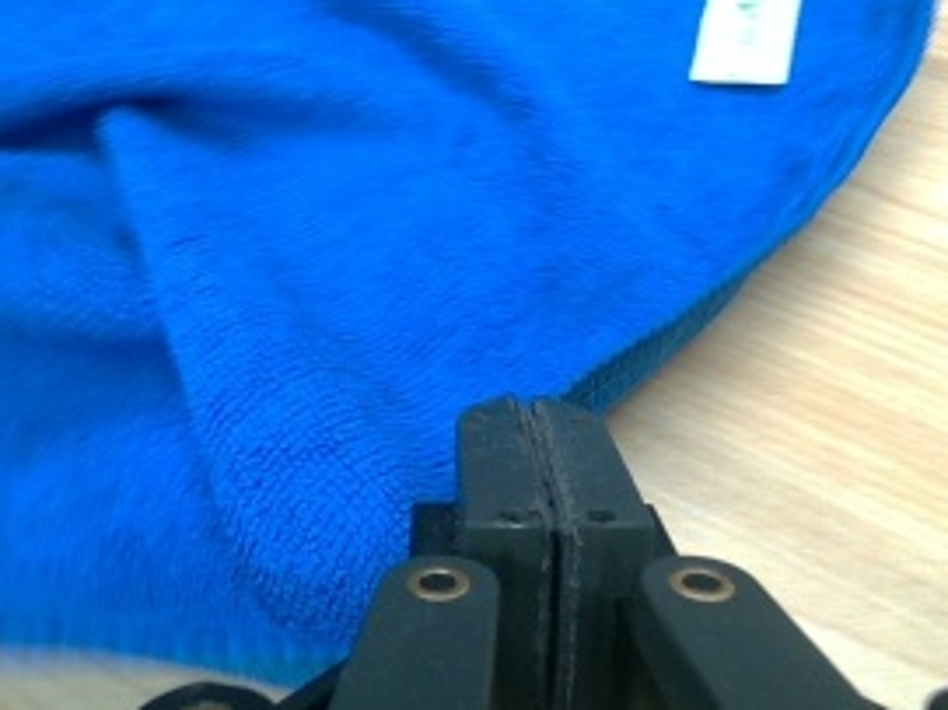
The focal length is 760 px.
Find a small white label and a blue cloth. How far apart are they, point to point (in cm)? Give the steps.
Small white label: at (743, 54), depth ≈ 18.2 cm
Blue cloth: at (166, 236), depth ≈ 15.9 cm
Difference in the image plane ≈ 13.9 cm
Depth difference = 18.2 - 15.9 = 2.3 cm
Straight-line distance = sqrt(difference in the image plane^2 + depth difference^2) = sqrt(13.9^2 + 2.3^2) = 14.1 cm
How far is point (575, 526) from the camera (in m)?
0.07
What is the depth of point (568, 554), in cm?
7.6
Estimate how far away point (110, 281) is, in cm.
15.7
